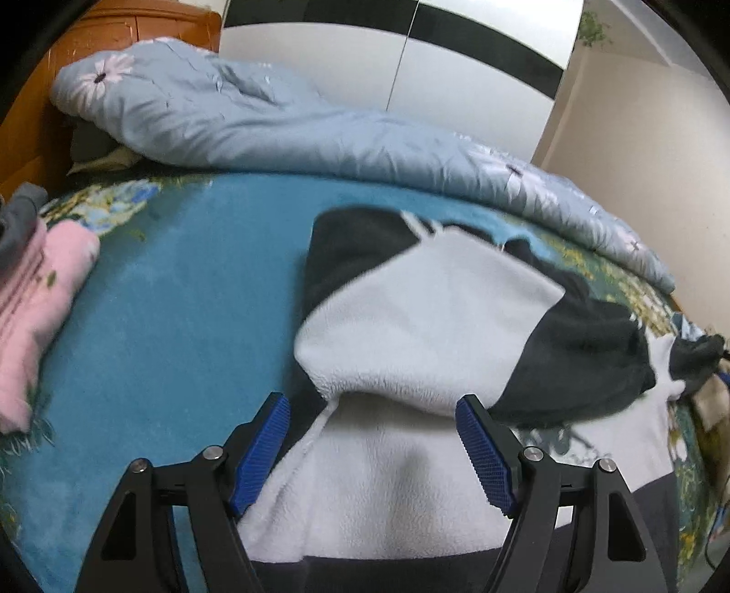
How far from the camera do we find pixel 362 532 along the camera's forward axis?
0.331ft

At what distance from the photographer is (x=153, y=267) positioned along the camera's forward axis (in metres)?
0.204

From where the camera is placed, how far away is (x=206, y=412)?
0.448 feet

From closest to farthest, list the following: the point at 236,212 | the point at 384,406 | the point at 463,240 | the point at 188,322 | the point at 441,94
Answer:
the point at 384,406, the point at 188,322, the point at 463,240, the point at 236,212, the point at 441,94

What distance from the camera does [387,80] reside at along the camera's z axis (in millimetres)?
1136

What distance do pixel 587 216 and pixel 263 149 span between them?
690 mm

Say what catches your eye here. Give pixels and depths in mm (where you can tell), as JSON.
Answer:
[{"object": "floral quilt", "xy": [256, 119], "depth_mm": 381}, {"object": "big sliding-door wardrobe", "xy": [410, 59]}, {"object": "bed", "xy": [173, 319], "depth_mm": 173}, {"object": "wooden headboard", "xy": [136, 32]}]

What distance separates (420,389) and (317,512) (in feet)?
0.256

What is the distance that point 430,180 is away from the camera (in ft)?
1.392

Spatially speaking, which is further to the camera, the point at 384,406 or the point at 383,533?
the point at 384,406

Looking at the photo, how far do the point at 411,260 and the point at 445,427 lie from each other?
0.111m

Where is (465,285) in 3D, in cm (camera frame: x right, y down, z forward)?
(6.6, -2.5, 18.7)

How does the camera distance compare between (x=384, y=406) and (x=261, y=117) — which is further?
(x=261, y=117)

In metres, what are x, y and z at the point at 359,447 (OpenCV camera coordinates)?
(-0.006, 0.064, 0.132)

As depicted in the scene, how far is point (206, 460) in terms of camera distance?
65 mm

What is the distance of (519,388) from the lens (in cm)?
15.0

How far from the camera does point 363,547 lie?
96mm

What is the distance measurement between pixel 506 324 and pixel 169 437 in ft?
0.736
